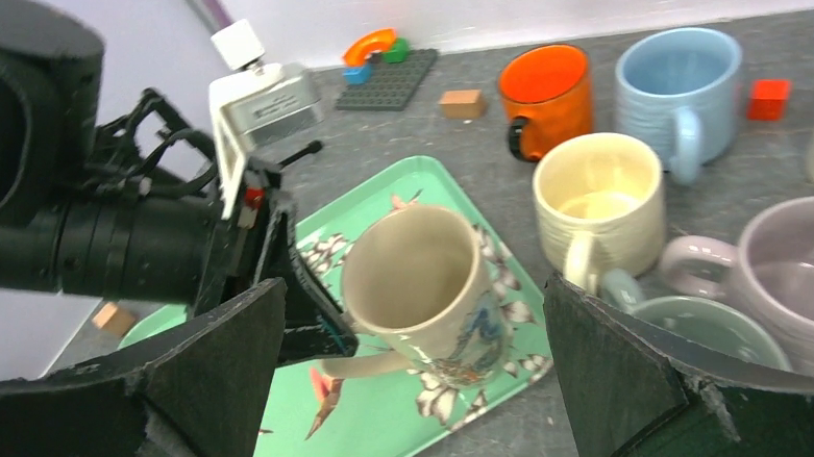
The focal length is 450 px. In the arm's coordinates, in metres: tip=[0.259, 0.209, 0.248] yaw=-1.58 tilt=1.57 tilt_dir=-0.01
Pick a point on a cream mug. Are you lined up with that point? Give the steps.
Cream mug: at (419, 298)
Where the gripper would land if lowered vertically: (539, 454)
Offset right in the image ≈ -0.055 m
Offset up in the image ≈ 0.088 m
Image right, in the arm's axes = (cos(yaw), sin(yaw)) = (cos(-1.58), sin(-1.58)) = (-0.009, -1.000)
Image up, in the arm's axes = (-sin(yaw), cos(yaw)) = (1.000, -0.009)
Move = offset right × image right + offset up × image up = -0.055 × (-0.009, -1.000) + 0.088 × (1.000, -0.009) = (0.088, 0.054) m
Target = tip + move = (0.259, 0.209) + (0.088, 0.054) = (0.347, 0.263) m
Distance to move = √(0.088² + 0.054²) = 0.103 m
Lined up (within 0.02 m)? 0.103 ≥ 0.02, so no
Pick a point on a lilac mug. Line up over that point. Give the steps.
Lilac mug: at (790, 284)
Where the gripper would land if lowered vertically: (539, 454)
Offset right in the image ≈ 0.196 m
Offset up in the image ≈ 0.095 m
Image right, in the arm's axes = (cos(yaw), sin(yaw)) = (cos(-1.58), sin(-1.58)) = (-0.009, -1.000)
Image up, in the arm's axes = (-sin(yaw), cos(yaw)) = (1.000, -0.009)
Move = offset right × image right + offset up × image up = 0.196 × (-0.009, -1.000) + 0.095 × (1.000, -0.009) = (0.093, -0.197) m
Target = tip + move = (0.259, 0.209) + (0.093, -0.197) = (0.352, 0.012) m
Distance to move = √(0.093² + (-0.197)²) = 0.218 m
Already lined up (within 0.02 m)? 0.218 ≥ 0.02, so no
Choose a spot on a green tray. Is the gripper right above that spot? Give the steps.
Green tray: at (337, 437)
Where the gripper would land if lowered vertically: (539, 454)
Offset right in the image ≈ -0.165 m
Offset up in the image ≈ 0.025 m
Image right, in the arm's axes = (cos(yaw), sin(yaw)) = (cos(-1.58), sin(-1.58)) = (-0.009, -1.000)
Image up, in the arm's axes = (-sin(yaw), cos(yaw)) = (1.000, -0.009)
Move = offset right × image right + offset up × image up = -0.165 × (-0.009, -1.000) + 0.025 × (1.000, -0.009) = (0.026, 0.165) m
Target = tip + move = (0.259, 0.209) + (0.026, 0.165) = (0.285, 0.374) m
Distance to move = √(0.026² + 0.165²) = 0.167 m
Lined up (within 0.02 m)? 0.167 ≥ 0.02, so no
